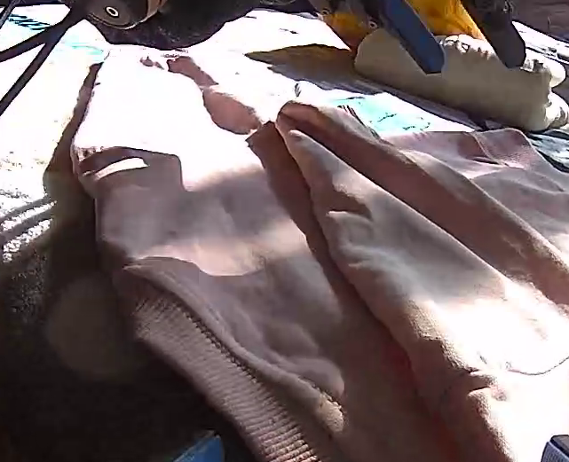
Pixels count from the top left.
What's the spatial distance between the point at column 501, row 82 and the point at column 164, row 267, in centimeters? My estimate is 48.4 cm.
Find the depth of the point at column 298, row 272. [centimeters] About 23.8 cm.
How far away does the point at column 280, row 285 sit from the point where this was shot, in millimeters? Its depth is about 230 mm.
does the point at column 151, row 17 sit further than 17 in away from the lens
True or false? false
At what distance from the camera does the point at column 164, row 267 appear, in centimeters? It's 21.8 cm away.
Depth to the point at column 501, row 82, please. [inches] 23.8 in from the camera.
